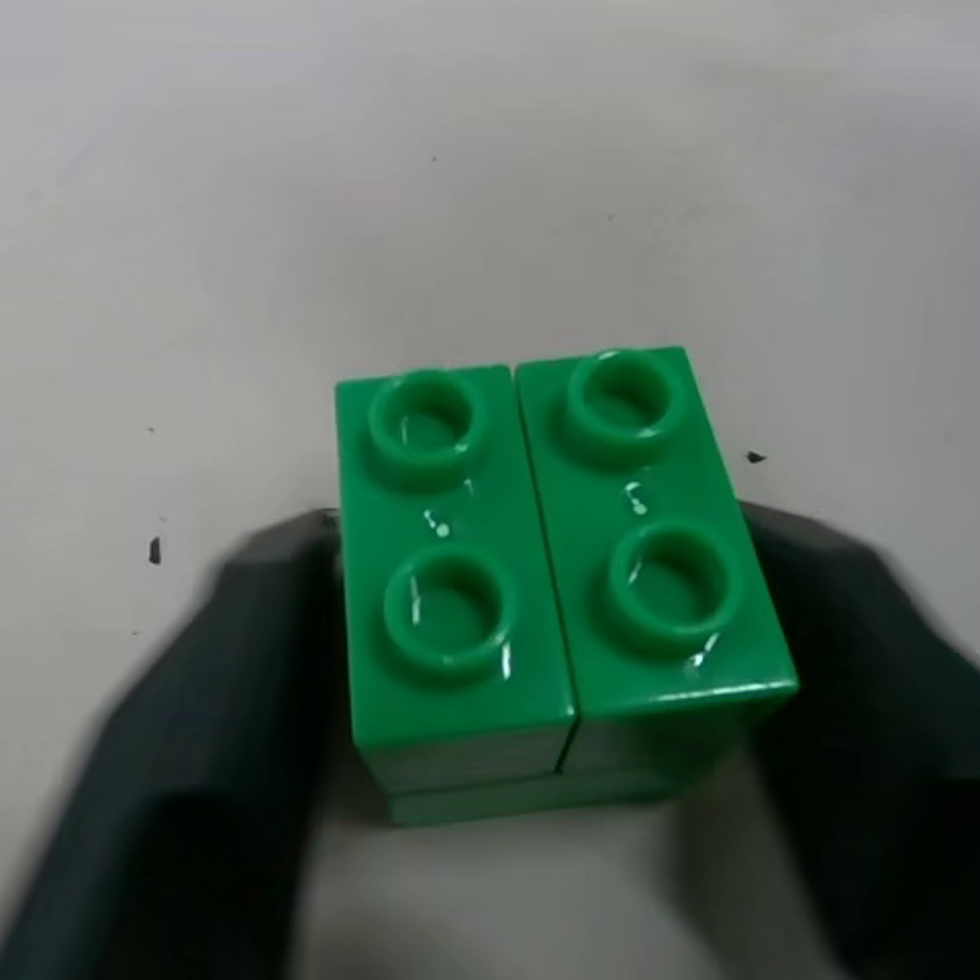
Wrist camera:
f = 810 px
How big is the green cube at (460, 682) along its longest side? About 4.0 cm, I think.
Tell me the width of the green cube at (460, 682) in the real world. Something like 1.8 cm.
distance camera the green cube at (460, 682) Approximately 6.7 cm.
